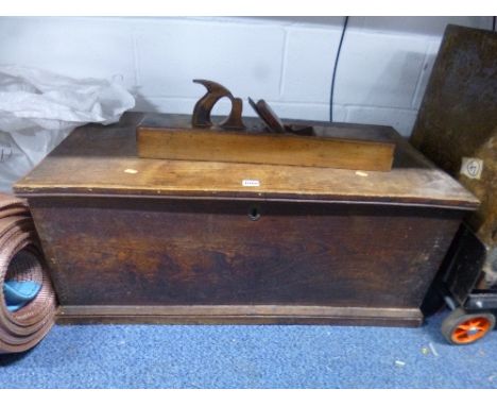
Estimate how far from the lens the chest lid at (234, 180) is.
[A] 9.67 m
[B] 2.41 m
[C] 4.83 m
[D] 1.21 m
D

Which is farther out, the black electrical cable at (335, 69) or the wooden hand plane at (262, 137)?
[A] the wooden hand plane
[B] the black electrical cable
B

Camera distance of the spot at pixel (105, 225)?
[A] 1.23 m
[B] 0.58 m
A

